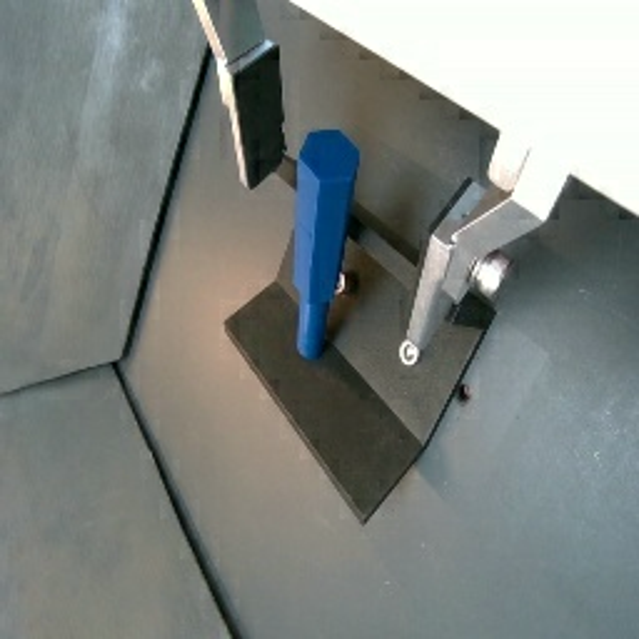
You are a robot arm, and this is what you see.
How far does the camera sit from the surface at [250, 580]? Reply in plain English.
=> Seen from the camera, the surface at [250, 580] lies at a depth of 268 millimeters.
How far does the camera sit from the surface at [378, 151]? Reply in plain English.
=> Seen from the camera, the surface at [378, 151] lies at a depth of 214 millimeters.
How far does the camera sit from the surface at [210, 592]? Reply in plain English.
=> Seen from the camera, the surface at [210, 592] lies at a depth of 286 millimeters.
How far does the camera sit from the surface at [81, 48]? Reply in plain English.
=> Seen from the camera, the surface at [81, 48] lies at a depth of 308 millimeters.
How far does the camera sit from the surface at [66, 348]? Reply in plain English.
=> Seen from the camera, the surface at [66, 348] lies at a depth of 378 millimeters.
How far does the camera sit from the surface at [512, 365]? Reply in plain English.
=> Seen from the camera, the surface at [512, 365] lies at a depth of 169 millimeters.
